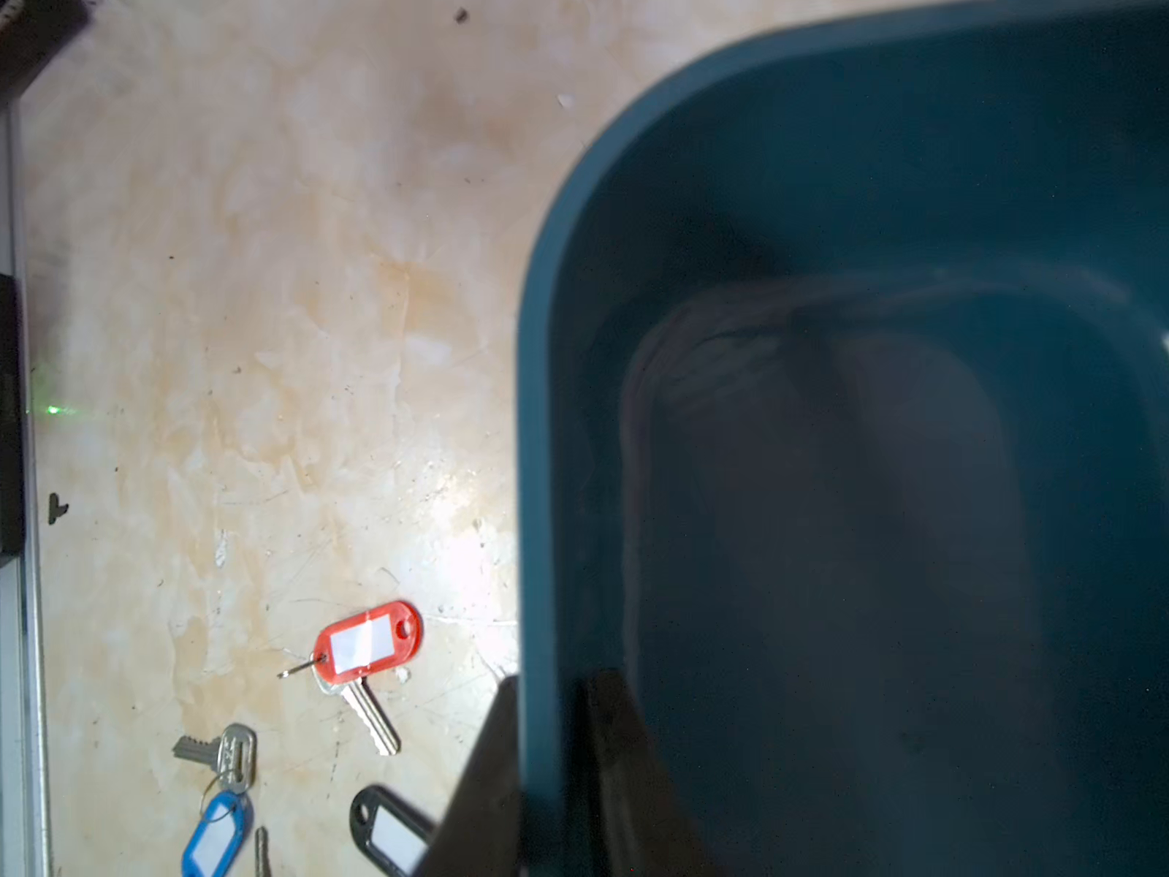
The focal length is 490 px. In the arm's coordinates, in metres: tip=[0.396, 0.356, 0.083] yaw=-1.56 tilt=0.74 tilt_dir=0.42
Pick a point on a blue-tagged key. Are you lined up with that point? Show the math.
Blue-tagged key: pixel (218, 838)
Spot straight below the gripper: (626, 650)
Gap right in the image ≈ -0.188 m
Gap up in the image ≈ -0.090 m
Image right, in the arm's axes = (cos(yaw), sin(yaw)) = (cos(-1.56), sin(-1.56)) = (0.011, -1.000)
Image up, in the arm's axes = (-sin(yaw), cos(yaw)) = (1.000, 0.011)
Move = gap right × image right + gap up × image up = -0.188 × (0.011, -1.000) + (-0.090) × (1.000, 0.011) = (-0.092, 0.187) m
Goal = tip + move = (0.396, 0.356) + (-0.092, 0.187) = (0.304, 0.543) m
Length of the move = √((-0.092)² + 0.187²) = 0.208 m
Lined up (within 0.02 m)? 0.208 ≥ 0.02, so no
